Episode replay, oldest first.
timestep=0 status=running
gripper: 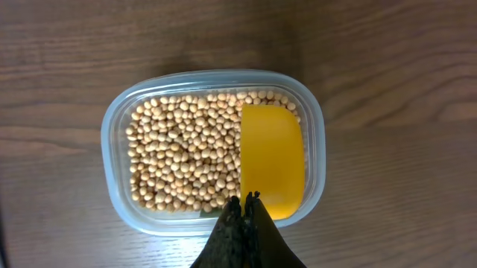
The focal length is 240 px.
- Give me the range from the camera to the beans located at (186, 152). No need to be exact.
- Around 19 centimetres.
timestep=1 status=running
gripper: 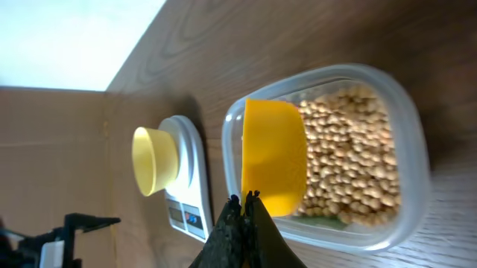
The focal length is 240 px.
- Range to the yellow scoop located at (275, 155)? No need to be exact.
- Around 12 centimetres.
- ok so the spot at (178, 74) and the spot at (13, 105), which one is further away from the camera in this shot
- The spot at (13, 105).
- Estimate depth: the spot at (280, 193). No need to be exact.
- Around 11 centimetres.
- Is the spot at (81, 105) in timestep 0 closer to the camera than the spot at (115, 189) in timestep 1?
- Yes.
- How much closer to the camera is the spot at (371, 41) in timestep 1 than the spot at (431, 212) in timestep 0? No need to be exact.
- 6 centimetres.
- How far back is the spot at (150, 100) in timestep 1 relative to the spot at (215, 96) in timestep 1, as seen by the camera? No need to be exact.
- Around 23 centimetres.
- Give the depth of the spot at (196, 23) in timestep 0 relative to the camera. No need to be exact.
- Around 23 centimetres.
